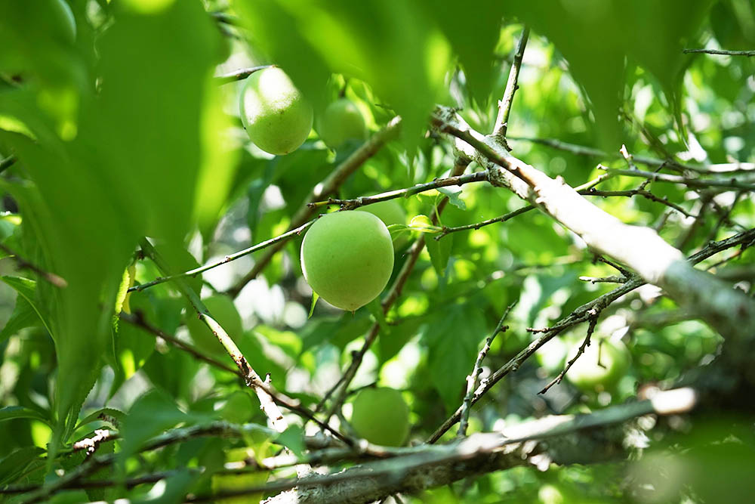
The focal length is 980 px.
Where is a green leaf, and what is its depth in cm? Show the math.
Location: (453, 349)
Endpoints: (446, 409), (460, 304)
Span in the image = sqrt((460 - 446)^2 + (409 - 304)^2) = 106 px
Real span: about 5.4 cm
Depth = focal length * real span / span in the image = 980 * 5.4 / 106 = 49.9 cm
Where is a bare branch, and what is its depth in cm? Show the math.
Location: (225, 258)
Endpoints: (130, 292), (318, 216)
Span in the image = sqrt((318 - 130)^2 + (292 - 216)^2) = 203 px
Real span: about 7.2 cm
Depth = focal length * real span / span in the image = 980 * 7.2 / 203 = 34.8 cm
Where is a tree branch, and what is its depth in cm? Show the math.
Location: (322, 193)
Endpoints: (228, 294), (397, 115)
Span in the image = sqrt((397 - 228)^2 + (294 - 115)^2) = 246 px
Real span: about 12.9 cm
Depth = focal length * real span / span in the image = 980 * 12.9 / 246 = 51.4 cm
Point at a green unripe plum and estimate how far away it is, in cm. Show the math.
Location: (347, 258)
Endpoints: (346, 309), (348, 211)
Span in the image = sqrt((348 - 346)^2 + (309 - 211)^2) = 98 px
Real span: about 3.6 cm
Depth = focal length * real span / span in the image = 980 * 3.6 / 98 = 36.0 cm
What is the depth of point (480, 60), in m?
0.225
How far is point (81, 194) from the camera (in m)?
0.241
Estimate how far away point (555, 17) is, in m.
0.222
